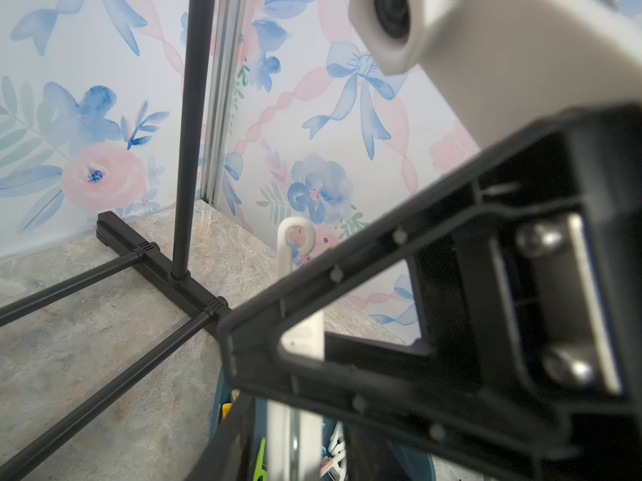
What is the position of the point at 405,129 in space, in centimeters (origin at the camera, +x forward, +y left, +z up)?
(47.1, -13.9, 17.5)

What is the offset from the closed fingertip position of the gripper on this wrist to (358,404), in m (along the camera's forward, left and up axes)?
(-0.033, -0.016, 0.017)

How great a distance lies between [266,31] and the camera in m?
0.509

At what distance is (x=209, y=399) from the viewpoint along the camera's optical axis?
330mm

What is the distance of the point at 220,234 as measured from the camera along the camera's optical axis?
583 mm

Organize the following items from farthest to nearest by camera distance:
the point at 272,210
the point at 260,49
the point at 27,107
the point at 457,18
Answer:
the point at 272,210, the point at 260,49, the point at 27,107, the point at 457,18

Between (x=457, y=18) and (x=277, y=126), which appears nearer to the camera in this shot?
(x=457, y=18)

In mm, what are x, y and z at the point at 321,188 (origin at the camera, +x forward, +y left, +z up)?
(575, 2, 102)

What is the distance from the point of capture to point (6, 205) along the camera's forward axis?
35.1 centimetres

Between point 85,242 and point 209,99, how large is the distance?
0.362 meters

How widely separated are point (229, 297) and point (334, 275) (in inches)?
17.26

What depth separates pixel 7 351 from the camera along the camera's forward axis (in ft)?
0.916

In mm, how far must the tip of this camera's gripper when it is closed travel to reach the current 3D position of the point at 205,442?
286

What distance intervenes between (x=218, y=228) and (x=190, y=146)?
0.314 m

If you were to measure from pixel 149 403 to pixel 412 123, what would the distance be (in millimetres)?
531

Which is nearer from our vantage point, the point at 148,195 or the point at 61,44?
the point at 61,44

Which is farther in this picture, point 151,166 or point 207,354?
point 151,166

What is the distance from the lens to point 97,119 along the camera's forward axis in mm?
407

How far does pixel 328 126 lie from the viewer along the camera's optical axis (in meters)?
0.523

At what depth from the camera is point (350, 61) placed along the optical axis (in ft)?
1.538

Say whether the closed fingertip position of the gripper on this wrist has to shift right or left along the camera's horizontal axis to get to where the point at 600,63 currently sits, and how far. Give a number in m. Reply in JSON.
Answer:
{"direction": "right", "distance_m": 0.063}

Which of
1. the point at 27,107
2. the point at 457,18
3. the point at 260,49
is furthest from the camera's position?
the point at 260,49

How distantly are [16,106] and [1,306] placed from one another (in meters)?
0.243

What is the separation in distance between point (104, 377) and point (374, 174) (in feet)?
1.637

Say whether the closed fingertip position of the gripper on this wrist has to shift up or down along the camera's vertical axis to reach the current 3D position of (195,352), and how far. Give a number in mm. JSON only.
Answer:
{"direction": "down", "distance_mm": 96}

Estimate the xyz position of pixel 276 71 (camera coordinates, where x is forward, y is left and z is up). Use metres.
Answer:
(0.529, 0.089, 0.311)

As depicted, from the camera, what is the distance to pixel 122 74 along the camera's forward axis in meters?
0.411
